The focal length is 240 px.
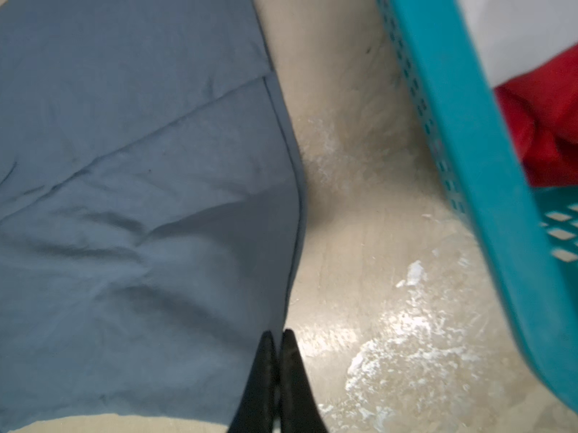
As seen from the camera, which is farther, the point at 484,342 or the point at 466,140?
the point at 484,342

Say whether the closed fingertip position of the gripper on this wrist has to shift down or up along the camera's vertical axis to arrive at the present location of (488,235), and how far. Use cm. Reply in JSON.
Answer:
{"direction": "up", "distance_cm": 4.5}

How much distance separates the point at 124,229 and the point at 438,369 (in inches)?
9.78

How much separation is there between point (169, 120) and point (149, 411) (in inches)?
8.83

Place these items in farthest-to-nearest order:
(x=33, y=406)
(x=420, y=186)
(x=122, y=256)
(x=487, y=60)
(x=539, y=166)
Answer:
(x=33, y=406) → (x=122, y=256) → (x=420, y=186) → (x=539, y=166) → (x=487, y=60)

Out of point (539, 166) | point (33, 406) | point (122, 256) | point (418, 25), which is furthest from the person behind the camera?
point (33, 406)

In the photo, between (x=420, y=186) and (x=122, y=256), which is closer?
(x=420, y=186)

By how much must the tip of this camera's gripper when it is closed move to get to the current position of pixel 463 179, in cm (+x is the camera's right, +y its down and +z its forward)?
(5.0, -5.9, -3.0)

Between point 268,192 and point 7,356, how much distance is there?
300 millimetres

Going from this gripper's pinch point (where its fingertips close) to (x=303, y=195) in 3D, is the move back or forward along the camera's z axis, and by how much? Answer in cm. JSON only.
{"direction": "forward", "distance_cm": 7.8}

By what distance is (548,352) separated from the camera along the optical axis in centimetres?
6.5

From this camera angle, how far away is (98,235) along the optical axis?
195 mm

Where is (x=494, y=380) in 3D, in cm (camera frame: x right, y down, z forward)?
(13.1, 9.9, 16.4)

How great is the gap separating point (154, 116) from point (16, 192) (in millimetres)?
160

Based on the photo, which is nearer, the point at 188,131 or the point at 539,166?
the point at 539,166

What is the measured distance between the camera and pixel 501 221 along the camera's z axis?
64mm

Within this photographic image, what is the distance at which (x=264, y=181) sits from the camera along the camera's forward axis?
17.7 cm

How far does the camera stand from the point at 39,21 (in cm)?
19.8

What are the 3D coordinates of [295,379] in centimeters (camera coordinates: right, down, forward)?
(0.2, 4.4, 7.1)

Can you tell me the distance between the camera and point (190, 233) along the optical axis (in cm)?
18.0

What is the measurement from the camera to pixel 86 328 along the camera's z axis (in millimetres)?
204

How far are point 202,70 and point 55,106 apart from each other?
14.2 cm

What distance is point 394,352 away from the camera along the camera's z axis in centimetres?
17.3

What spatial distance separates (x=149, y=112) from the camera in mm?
186

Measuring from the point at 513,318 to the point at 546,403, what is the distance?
0.529ft

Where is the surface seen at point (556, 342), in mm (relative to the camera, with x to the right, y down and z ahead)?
(66, 29, 65)

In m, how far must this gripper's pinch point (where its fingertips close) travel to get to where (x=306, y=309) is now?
0.089
